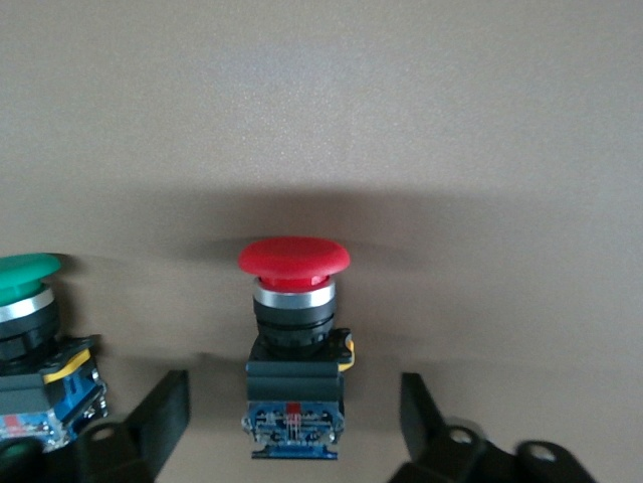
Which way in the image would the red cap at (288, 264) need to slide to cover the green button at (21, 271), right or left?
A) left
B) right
A
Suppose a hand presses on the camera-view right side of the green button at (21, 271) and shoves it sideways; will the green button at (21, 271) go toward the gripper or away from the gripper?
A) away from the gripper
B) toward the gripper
A
